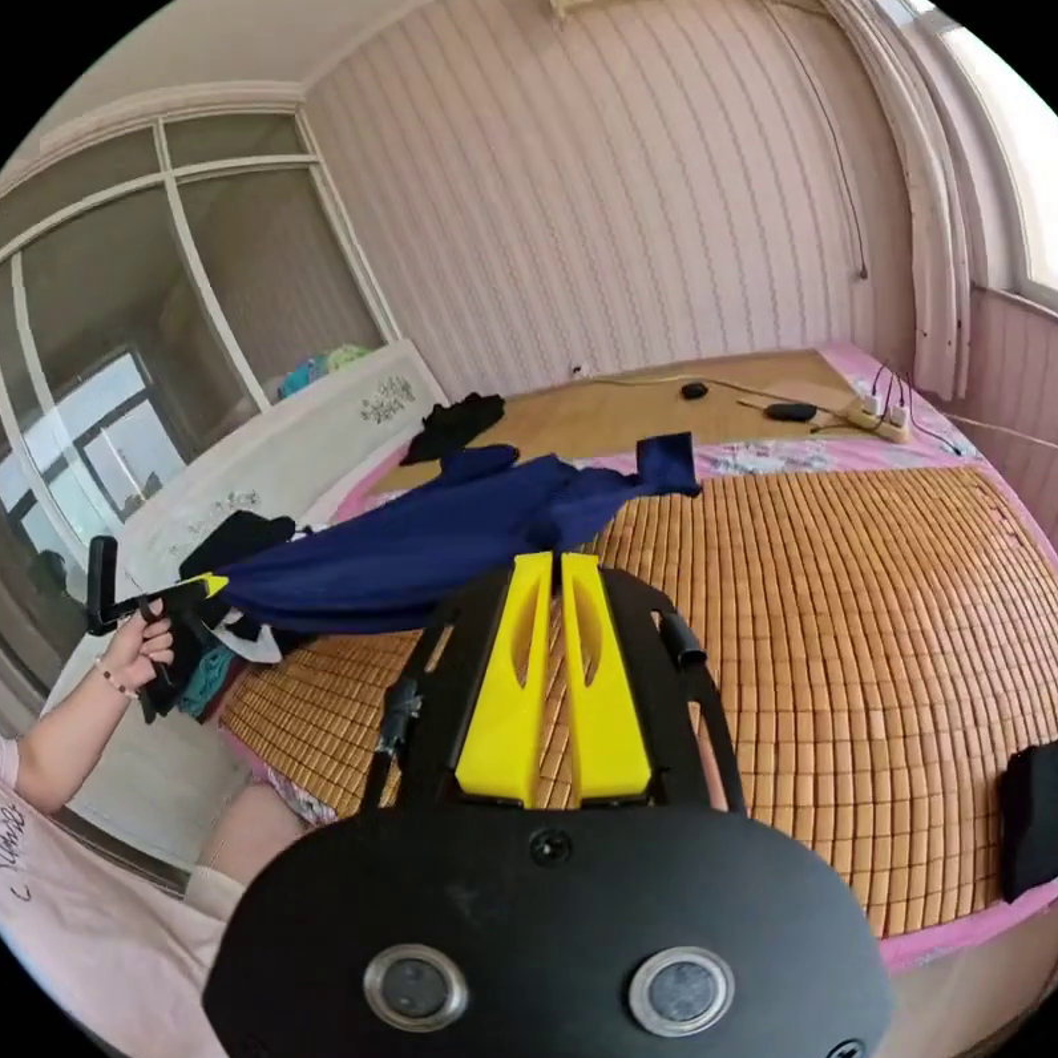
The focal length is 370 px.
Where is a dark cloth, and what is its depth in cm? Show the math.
Location: (445, 429)
Endpoints: (411, 442), (503, 406)
Size in pixels = sqrt((503 - 411)**2 + (442 - 406)**2) = 99 px
Real size ~ 47.6 cm
Distance from the camera = focal length * real size / size in pixels = 370 * 47.6 / 99 = 177.9 cm
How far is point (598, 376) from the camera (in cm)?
172.6
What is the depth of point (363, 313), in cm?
173.4
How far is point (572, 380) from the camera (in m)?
1.824
